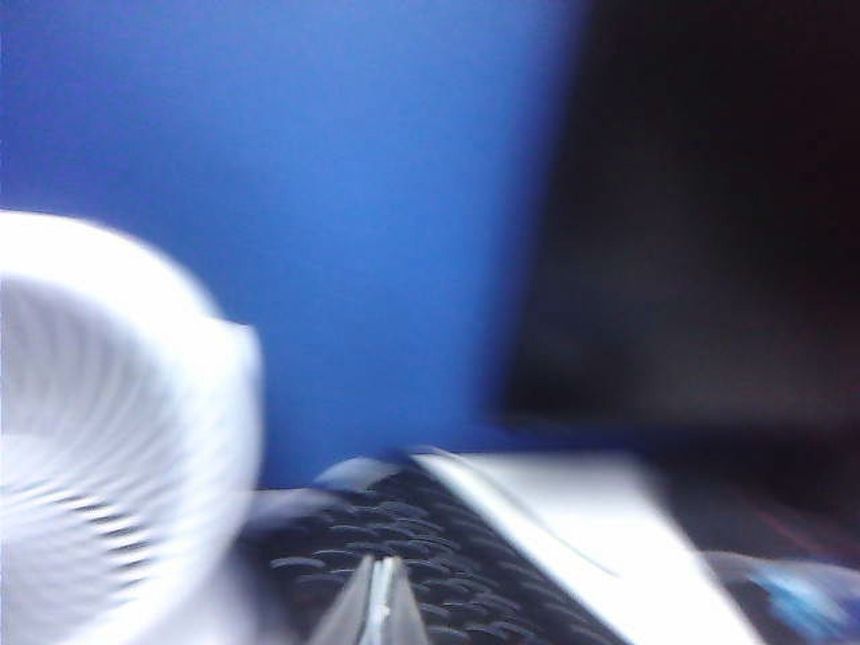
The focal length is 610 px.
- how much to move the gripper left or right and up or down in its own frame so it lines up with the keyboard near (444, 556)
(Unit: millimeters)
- 9 millimeters right, 247 millimeters down.
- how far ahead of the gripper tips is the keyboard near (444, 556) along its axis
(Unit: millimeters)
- ~210 millimeters.
